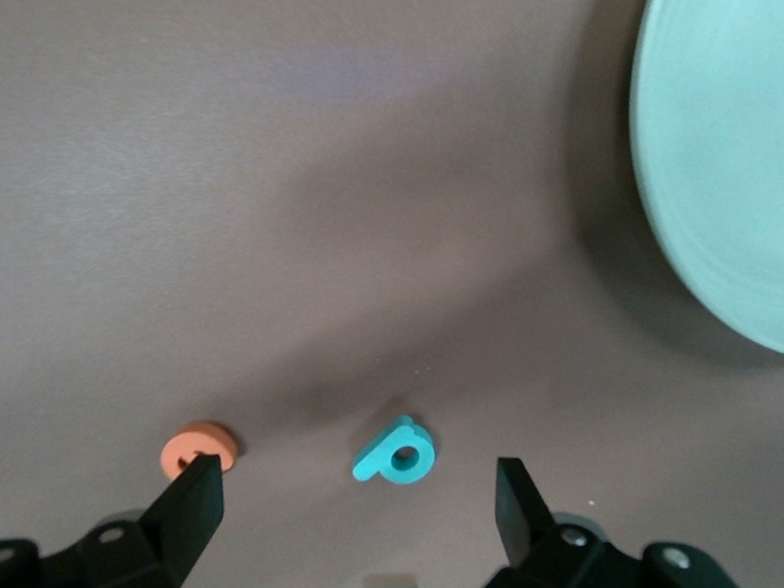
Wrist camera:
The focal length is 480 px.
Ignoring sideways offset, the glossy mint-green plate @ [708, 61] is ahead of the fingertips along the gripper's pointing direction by 13 millimeters.
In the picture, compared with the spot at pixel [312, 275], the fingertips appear lower.
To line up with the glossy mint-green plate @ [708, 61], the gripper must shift right.
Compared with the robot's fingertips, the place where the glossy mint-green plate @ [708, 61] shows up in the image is higher.
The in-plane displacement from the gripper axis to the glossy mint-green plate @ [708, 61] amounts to 119 millimeters to the right and 140 millimeters up.
